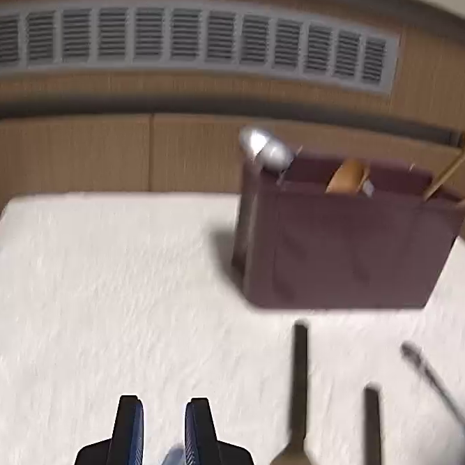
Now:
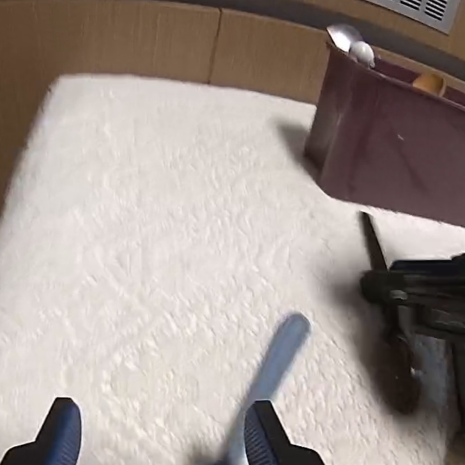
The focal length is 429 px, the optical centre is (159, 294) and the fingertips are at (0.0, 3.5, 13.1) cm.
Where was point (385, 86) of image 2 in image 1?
[290, 199]
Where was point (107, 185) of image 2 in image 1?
[30, 327]
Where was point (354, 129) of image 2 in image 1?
[264, 243]
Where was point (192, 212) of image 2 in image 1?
[105, 348]
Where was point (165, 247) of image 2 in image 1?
[73, 389]
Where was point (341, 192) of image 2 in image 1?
[267, 298]
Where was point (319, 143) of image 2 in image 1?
[241, 252]
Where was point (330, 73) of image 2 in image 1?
[244, 183]
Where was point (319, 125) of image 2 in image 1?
[241, 233]
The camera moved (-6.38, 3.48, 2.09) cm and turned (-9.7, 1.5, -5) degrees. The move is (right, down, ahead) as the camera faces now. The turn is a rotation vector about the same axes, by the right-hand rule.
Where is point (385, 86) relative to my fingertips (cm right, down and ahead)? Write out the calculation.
In image 1: (290, 199)
Lens distortion: too large to triangulate
Estimated depth ~ 22.5 cm
Right of the camera ~ 14.5 cm
Down from the camera ~ -13.4 cm
From the fingertips = (right, down, depth) - fingertips = (14.5, -13.4, 22.5) - (0.0, 3.5, 13.1) = (14.5, -16.9, 9.4) cm
Between the fingers? no
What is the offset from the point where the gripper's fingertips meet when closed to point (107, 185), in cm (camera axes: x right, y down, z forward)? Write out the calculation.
In image 1: (30, 327)
Lens distortion: small
Without the rotation = (30, 327) rotated by (9.7, -1.5, 5) degrees = (18, 242)
Disparity in x = 18 - 107 = -89 px
Pixels from centre = 18 - 159 = -141 px
Depth = (focal length * move right - pixels from centre * move ahead) / disparity = (429 * (-6.38) - (-141) * 2.09) / (-89) = (-2737.02 - (-294.69)) / (-89) = -2442.33 / (-89) = 27.4 cm
Right of the camera ~ -3.4 cm
Down from the camera ~ -7.1 cm
From the fingertips = (right, down, depth) - fingertips = (-3.4, -7.1, 27.4) - (0.0, 3.5, 13.1) = (-3.4, -10.6, 14.3) cm
Between the fingers? no
